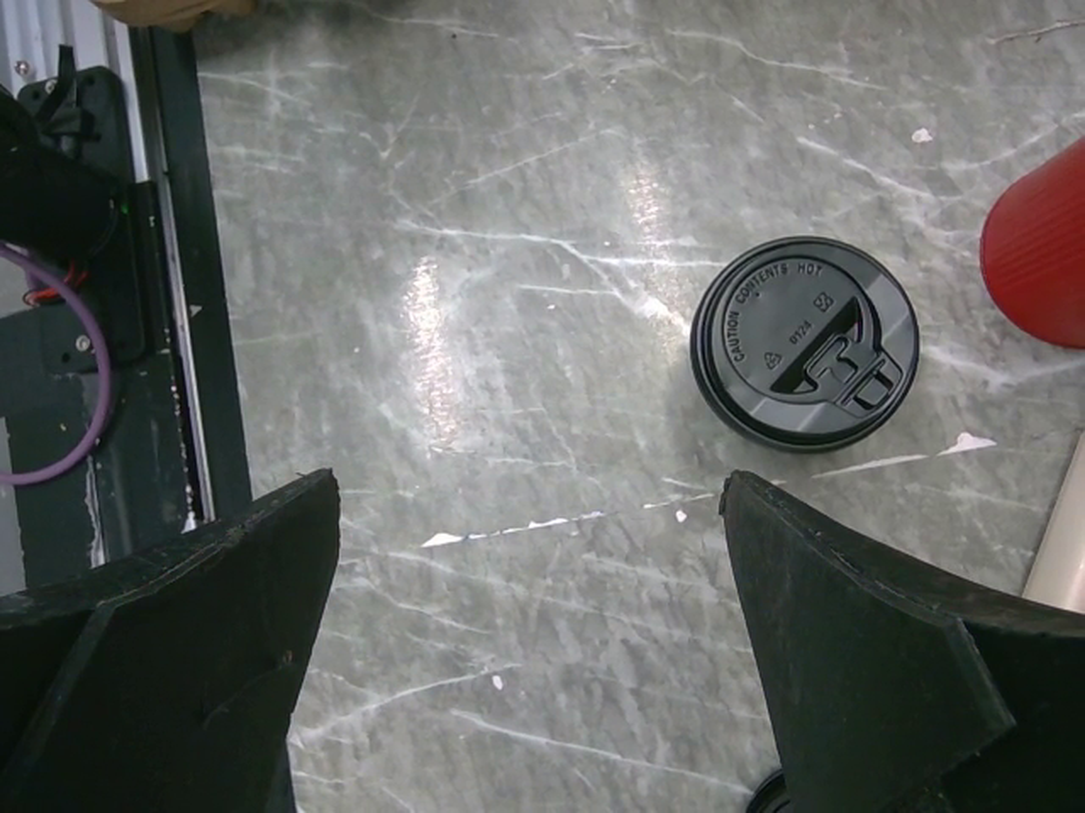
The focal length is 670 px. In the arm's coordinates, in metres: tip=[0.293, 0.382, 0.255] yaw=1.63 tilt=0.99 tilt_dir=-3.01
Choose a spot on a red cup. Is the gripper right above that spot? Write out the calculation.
Red cup: pixel (1034, 229)
Spot straight below the gripper: (596, 479)
Offset right in the image ≈ 0.220 m
Offset up in the image ≈ 0.121 m
Image right, in the arm's axes = (cos(yaw), sin(yaw)) = (cos(1.63), sin(1.63)) = (-0.059, 0.998)
Image up, in the arm's axes = (-sin(yaw), cos(yaw)) = (-0.998, -0.059)
Move = offset right × image right + offset up × image up = 0.220 × (-0.059, 0.998) + 0.121 × (-0.998, -0.059) = (-0.134, 0.212) m
Target = tip + move = (0.293, 0.382) + (-0.134, 0.212) = (0.159, 0.594) m
Distance to move = √((-0.134)² + 0.212²) = 0.251 m
Lined up (within 0.02 m)? 0.251 ≥ 0.02, so no
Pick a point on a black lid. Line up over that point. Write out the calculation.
Black lid: pixel (804, 339)
Spot straight below the gripper: (596, 479)
Offset right in the image ≈ 0.091 m
Offset up in the image ≈ 0.056 m
Image right, in the arm's axes = (cos(yaw), sin(yaw)) = (cos(1.63), sin(1.63)) = (-0.059, 0.998)
Image up, in the arm's axes = (-sin(yaw), cos(yaw)) = (-0.998, -0.059)
Move = offset right × image right + offset up × image up = 0.091 × (-0.059, 0.998) + 0.056 × (-0.998, -0.059) = (-0.061, 0.088) m
Target = tip + move = (0.293, 0.382) + (-0.061, 0.088) = (0.232, 0.470) m
Distance to move = √((-0.061)² + 0.088²) = 0.107 m
Lined up to begin with (within 0.02 m)? 0.107 ≥ 0.02, so no
